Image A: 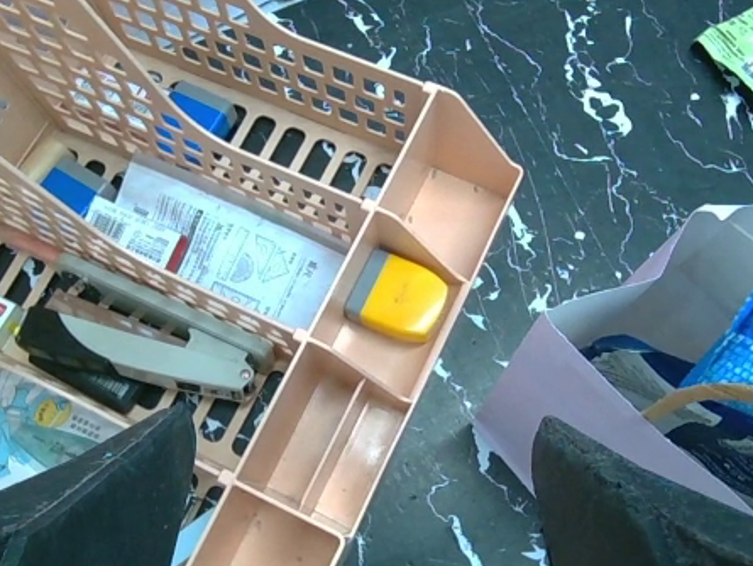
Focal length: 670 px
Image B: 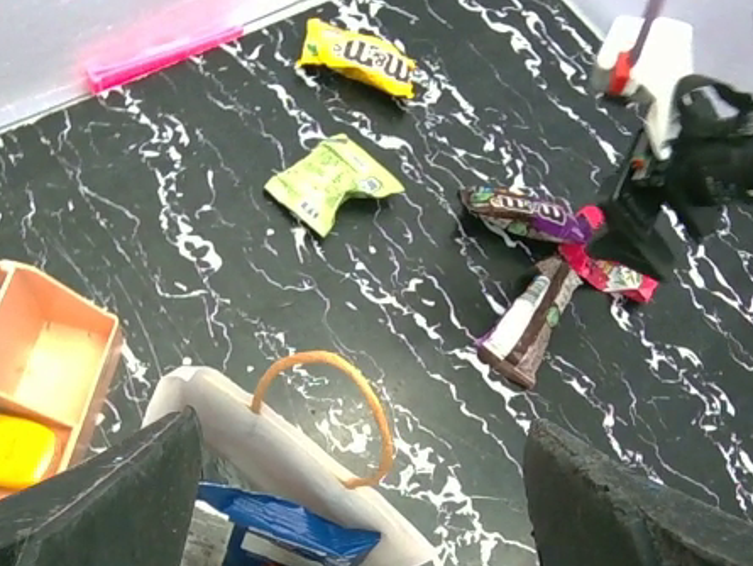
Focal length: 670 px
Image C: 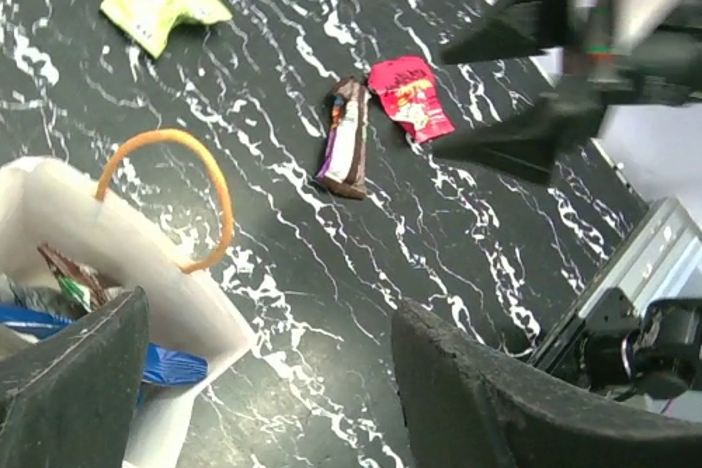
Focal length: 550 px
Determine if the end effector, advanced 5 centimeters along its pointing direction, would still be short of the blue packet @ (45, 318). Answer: Yes
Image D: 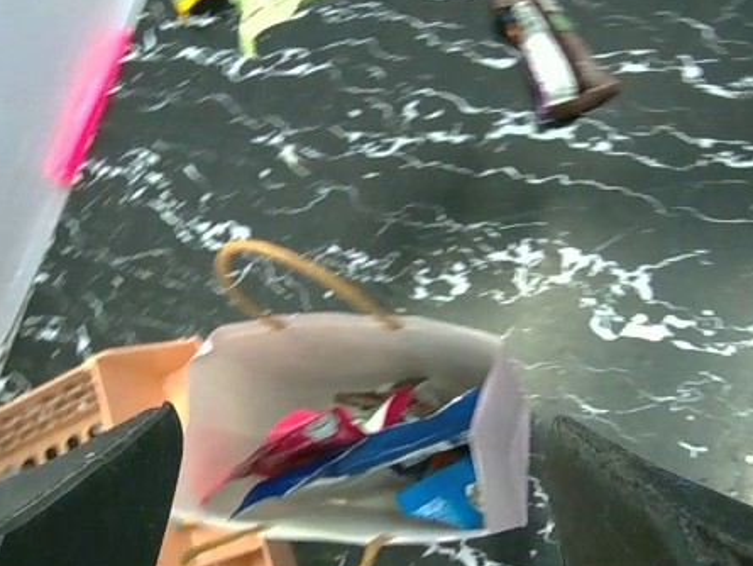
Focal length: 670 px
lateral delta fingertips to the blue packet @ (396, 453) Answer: Right: 1.5 centimeters
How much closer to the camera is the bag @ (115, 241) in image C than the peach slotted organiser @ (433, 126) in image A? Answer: 9.8 centimeters
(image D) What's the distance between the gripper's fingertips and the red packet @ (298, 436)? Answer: Approximately 16.7 centimeters
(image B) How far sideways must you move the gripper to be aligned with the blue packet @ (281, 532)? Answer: Left: 4.0 centimeters
